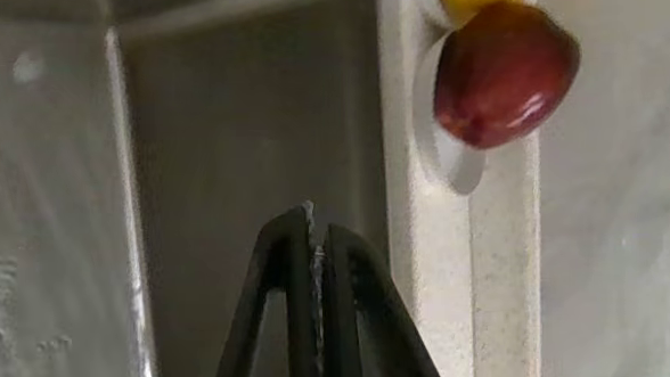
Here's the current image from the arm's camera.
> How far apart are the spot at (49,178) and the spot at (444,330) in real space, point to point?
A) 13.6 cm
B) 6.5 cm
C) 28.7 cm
C
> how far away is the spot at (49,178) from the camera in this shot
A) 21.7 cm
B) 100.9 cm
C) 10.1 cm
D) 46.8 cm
D
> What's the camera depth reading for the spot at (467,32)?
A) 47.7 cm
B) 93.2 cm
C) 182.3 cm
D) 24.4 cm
A
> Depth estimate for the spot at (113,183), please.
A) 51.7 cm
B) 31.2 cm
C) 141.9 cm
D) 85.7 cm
A
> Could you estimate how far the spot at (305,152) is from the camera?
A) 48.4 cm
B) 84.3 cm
A
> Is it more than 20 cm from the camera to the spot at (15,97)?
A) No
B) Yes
B
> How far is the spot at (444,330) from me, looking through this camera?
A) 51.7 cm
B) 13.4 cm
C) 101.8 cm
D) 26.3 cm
A
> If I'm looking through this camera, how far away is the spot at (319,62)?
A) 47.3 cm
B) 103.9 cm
A
